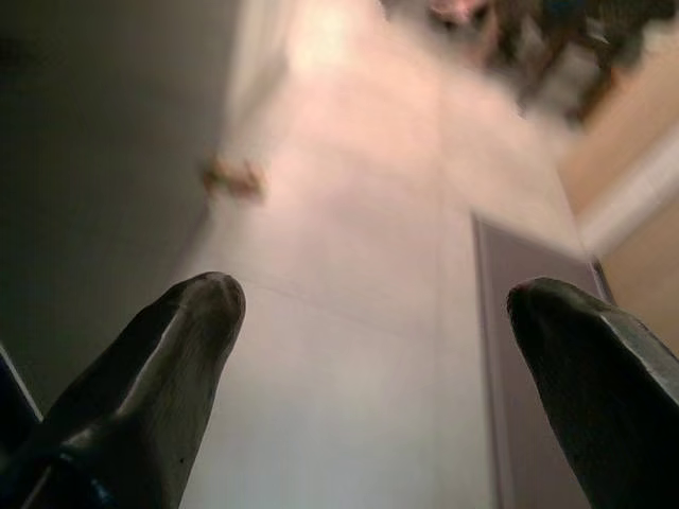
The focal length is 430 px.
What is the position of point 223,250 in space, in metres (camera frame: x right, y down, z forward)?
(-0.253, 0.003, 0.925)

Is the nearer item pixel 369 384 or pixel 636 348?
pixel 636 348

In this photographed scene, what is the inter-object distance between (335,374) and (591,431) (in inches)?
31.72

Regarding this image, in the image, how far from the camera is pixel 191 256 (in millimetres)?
856

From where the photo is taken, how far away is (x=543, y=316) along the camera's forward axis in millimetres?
88

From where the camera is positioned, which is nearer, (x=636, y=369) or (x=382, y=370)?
(x=636, y=369)

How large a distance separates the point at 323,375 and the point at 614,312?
805 millimetres

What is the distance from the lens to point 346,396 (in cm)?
83.5

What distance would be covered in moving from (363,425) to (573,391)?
0.804m

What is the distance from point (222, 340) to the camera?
92mm

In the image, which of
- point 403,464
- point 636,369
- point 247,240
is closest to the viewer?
point 636,369

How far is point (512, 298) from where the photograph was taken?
0.333 ft

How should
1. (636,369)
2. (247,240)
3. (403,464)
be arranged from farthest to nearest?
(247,240) → (403,464) → (636,369)

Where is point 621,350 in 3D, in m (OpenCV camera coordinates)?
(0.045, 0.016, 0.068)

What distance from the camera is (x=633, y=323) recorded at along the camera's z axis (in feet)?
0.239

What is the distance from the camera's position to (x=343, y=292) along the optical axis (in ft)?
3.140

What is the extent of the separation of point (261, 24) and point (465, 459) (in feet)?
3.413

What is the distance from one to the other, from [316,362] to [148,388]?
81.3 cm

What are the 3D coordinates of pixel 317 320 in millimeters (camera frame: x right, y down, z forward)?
(-47, 149, 897)

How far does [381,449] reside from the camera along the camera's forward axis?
81.0 centimetres

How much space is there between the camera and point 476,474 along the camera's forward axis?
82.8 centimetres

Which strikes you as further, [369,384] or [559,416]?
[369,384]
